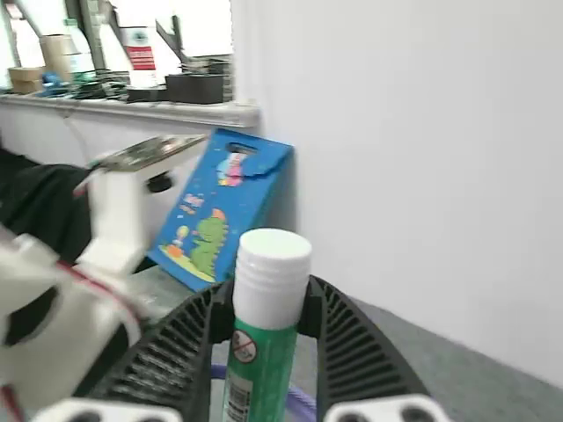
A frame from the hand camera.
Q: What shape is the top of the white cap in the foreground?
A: Round
Q: Am I right that the spot at pixel x=452, y=285 is closer to the camera than the white-capped green glue stick at x=263, y=326, or not?
A: no
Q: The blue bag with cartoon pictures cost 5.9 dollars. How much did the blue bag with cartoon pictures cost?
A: 5.9 dollars
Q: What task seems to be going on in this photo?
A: The gripper is grasping a green tube and holding it upright.
Q: the depth at the spot at pixel x=332, y=162, in cm?
A: 58.3 centimeters
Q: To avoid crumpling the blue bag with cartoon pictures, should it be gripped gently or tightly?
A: Gently
